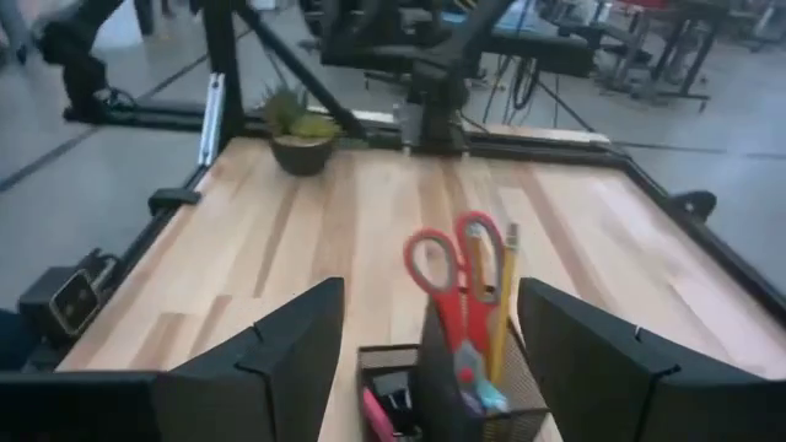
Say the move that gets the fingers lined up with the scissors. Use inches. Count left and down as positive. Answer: (-1.6, +4.7)
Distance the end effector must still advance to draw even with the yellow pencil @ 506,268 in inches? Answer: 6.3
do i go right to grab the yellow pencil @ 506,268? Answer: yes
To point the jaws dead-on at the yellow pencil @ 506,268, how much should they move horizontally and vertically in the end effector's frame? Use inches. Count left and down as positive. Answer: (-2.7, +2.9)
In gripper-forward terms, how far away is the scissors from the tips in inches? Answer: 5.9
